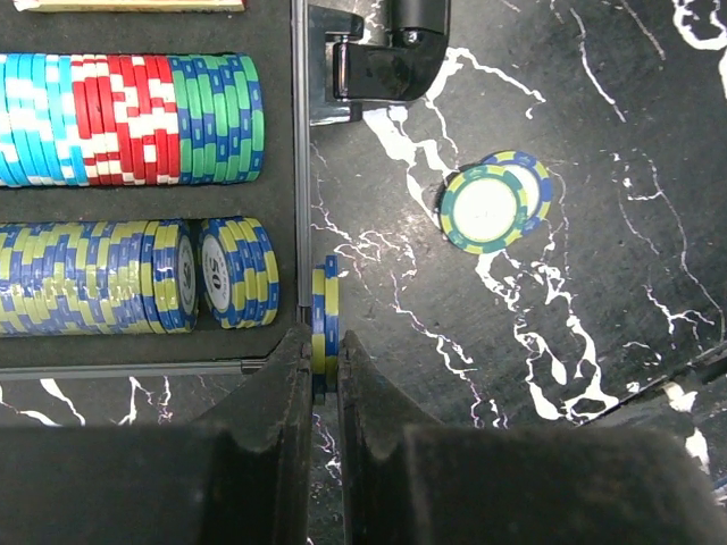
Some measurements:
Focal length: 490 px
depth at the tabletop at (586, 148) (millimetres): 226
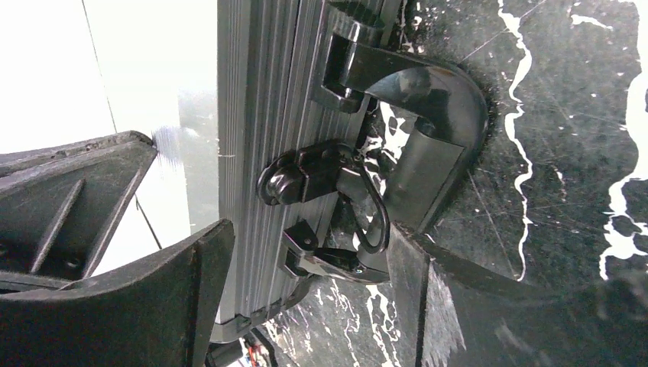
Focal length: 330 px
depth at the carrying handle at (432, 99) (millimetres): 119
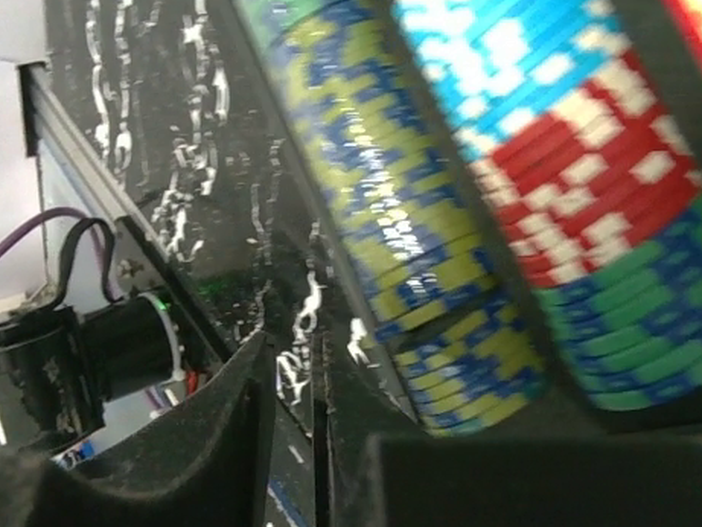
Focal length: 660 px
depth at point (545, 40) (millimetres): 117
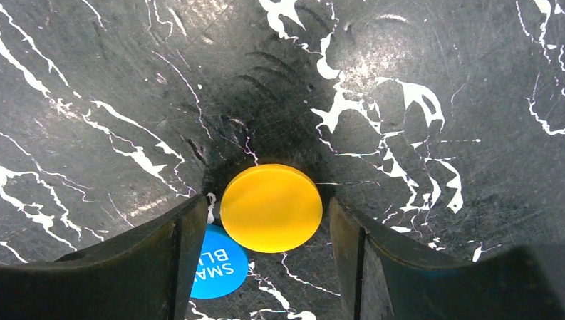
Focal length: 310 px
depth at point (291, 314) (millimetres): 192
